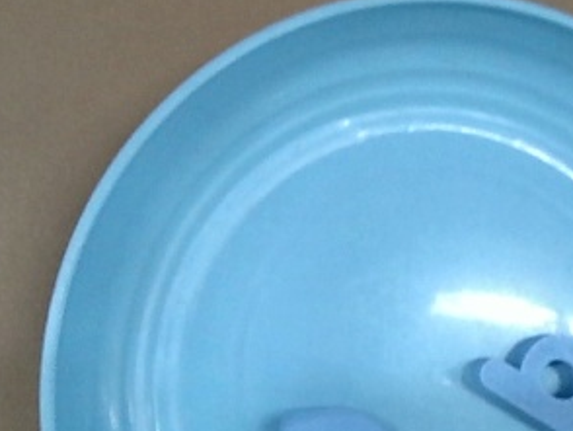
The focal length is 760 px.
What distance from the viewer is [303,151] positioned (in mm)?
204

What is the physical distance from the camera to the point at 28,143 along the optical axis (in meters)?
0.209

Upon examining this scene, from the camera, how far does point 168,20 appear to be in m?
0.217

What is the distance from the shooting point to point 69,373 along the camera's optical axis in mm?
177

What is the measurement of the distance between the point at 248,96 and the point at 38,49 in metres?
0.059

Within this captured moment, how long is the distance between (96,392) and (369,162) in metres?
0.091

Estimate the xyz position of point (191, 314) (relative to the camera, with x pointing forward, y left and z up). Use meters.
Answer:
(0.197, 0.024, -0.026)

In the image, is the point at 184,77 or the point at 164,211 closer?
the point at 164,211

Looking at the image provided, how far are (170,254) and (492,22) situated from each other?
102 millimetres

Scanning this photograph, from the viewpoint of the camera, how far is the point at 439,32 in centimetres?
19.9

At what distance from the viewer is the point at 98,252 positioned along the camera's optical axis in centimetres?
18.2

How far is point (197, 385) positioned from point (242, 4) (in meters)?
0.104

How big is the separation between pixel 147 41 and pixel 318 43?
50mm

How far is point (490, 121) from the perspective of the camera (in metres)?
0.209

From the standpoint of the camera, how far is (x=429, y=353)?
0.201 m

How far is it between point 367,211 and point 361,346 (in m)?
0.036

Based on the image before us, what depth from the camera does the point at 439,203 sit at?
207 mm

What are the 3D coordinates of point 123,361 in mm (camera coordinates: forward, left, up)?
(189, 39, -36)

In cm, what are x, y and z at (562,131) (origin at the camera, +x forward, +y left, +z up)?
(20.9, -7.8, 2.4)
